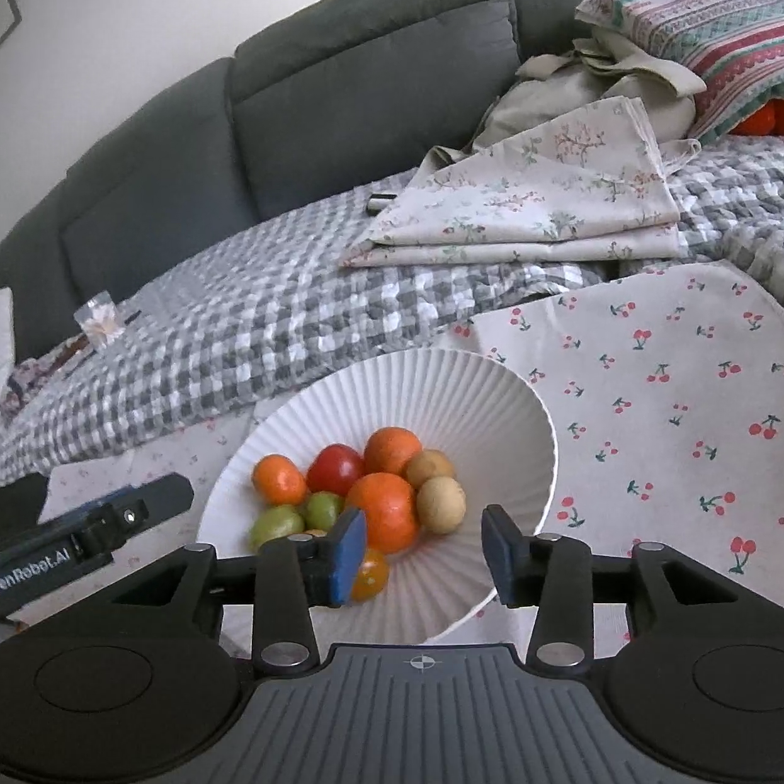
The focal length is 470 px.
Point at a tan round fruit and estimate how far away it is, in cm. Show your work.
Pixel: (442, 495)
Edges: (441, 477), (441, 534)
Span in pixels = 534 - 477 = 57 px
Actual span ~ 2.8 cm
Depth = focal length * actual span / span in pixels = 470 * 2.8 / 57 = 23.1 cm
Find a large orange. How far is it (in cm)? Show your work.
Pixel: (386, 501)
Edges: (367, 475), (407, 547)
Span in pixels = sqrt((407 - 367)**2 + (547 - 475)**2) = 82 px
Actual span ~ 4.1 cm
Depth = focal length * actual span / span in pixels = 470 * 4.1 / 82 = 23.5 cm
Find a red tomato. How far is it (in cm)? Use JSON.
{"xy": [337, 467], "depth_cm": 26.1}
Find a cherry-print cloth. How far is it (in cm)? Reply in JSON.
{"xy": [708, 433], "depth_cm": 20.9}
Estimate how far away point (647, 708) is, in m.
0.04
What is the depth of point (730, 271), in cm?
26.4
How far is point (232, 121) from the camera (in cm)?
77.7
